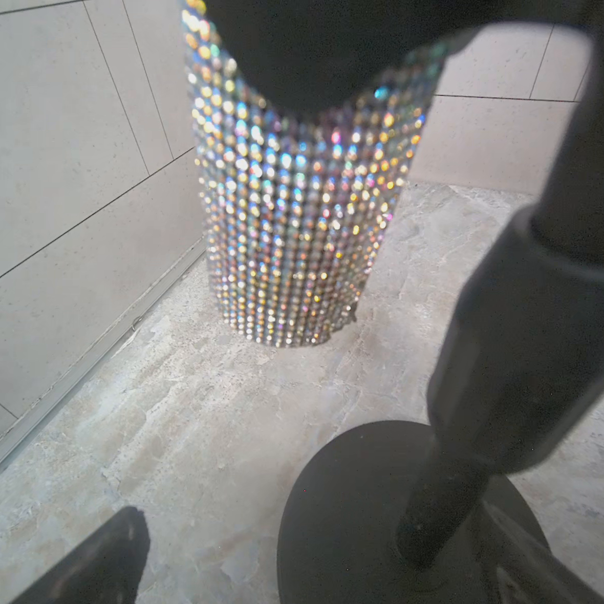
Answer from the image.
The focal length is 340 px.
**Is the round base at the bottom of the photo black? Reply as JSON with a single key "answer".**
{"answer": "yes"}

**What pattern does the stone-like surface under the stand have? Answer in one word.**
Marbled

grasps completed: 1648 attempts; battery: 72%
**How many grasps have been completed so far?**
So far, 1648 grasp attempts have been completed.

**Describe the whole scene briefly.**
A sparkly, rhinestone-covered cylindrical object is near the top of the view, beside a dark pole that rises from a flat round base. The surface below is pale and stone-like, with light panelled walls behind and to the left. Dark gripper parts show at the lower edge.

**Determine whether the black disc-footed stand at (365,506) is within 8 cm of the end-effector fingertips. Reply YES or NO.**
YES

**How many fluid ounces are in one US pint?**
One US pint is 16 US fluid ounces.

